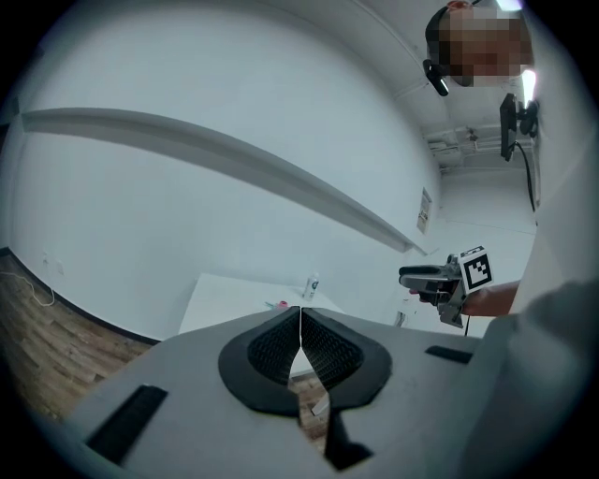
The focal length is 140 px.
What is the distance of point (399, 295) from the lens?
1870mm

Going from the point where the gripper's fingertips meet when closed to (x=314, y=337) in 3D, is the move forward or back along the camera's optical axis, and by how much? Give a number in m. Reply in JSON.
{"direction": "back", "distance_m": 0.025}

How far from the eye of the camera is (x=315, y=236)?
3.421 ft

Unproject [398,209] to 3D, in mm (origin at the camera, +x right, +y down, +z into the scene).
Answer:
(973, -309, 1254)

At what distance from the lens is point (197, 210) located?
2.251ft

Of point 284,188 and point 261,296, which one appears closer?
point 261,296

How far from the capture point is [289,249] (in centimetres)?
96.8

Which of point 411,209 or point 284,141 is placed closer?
point 284,141

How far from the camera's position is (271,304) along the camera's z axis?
25.23 inches

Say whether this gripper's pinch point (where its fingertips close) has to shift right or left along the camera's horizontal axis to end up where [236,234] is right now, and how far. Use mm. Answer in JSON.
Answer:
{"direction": "left", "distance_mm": 399}

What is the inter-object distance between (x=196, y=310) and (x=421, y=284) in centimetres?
65.0

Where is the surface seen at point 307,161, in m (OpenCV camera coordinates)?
(0.034, -0.458, 0.765)

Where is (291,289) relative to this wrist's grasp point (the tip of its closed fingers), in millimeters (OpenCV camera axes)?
(-76, 282, 810)

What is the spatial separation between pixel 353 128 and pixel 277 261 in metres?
1.13

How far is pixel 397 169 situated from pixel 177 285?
2038 millimetres

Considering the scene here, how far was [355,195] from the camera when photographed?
3.160ft

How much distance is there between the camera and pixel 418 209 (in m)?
1.50

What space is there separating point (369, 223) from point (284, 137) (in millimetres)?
1038

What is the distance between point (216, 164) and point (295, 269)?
856 millimetres

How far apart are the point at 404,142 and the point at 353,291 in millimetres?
1756

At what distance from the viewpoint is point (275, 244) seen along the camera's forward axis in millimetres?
921

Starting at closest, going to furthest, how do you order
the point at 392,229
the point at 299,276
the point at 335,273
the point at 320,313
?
the point at 320,313 < the point at 299,276 < the point at 335,273 < the point at 392,229

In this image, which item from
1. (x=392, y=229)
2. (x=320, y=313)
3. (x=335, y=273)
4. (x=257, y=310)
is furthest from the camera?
(x=392, y=229)

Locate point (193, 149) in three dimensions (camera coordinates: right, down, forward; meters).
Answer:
(-0.620, -0.519, 0.611)

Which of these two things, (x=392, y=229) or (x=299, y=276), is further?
(x=392, y=229)

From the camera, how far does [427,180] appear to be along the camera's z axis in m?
1.57

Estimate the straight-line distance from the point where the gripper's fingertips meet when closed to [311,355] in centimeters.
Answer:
3.9
